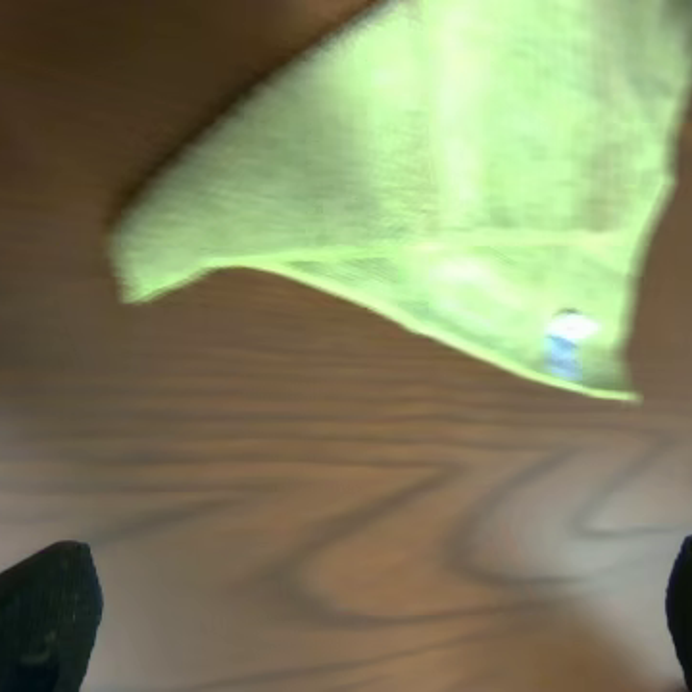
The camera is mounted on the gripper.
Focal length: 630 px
the cloth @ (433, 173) forward offset from fingertips along the gripper's pointing direction ... 20.6 centimeters
the cloth vertical alignment error from the gripper's centerline, hand camera ... Up: 2.1 centimeters
